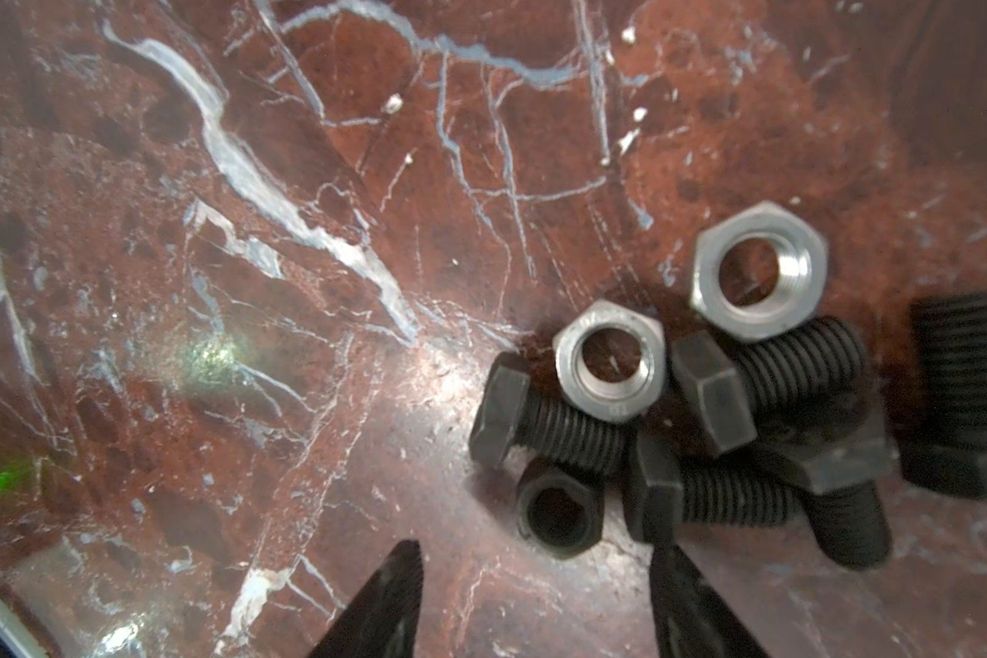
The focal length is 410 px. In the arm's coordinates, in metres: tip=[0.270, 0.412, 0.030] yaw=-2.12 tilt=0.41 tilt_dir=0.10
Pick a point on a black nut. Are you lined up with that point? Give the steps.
Black nut: pixel (558, 514)
Going straight down, the gripper lands at: (532, 542)
Error right in the picture ≈ 0.005 m
Error up in the picture ≈ 0.003 m
Picture right, in the arm's axes = (cos(yaw), sin(yaw)) = (cos(-2.12), sin(-2.12)) = (-0.522, -0.853)
Picture up, in the arm's axes = (-sin(yaw), cos(yaw)) = (0.853, -0.522)
Move = error right × picture right + error up × picture up = 0.005 × (-0.522, -0.853) + 0.003 × (0.853, -0.522) = (0.000, -0.006) m
Target = tip + move = (0.270, 0.412) + (0.000, -0.006) = (0.270, 0.406) m
Length of the move = √(0.000² + (-0.006)²) = 0.006 m
Lined up (within 0.02 m)? 0.006 < 0.02, so yes
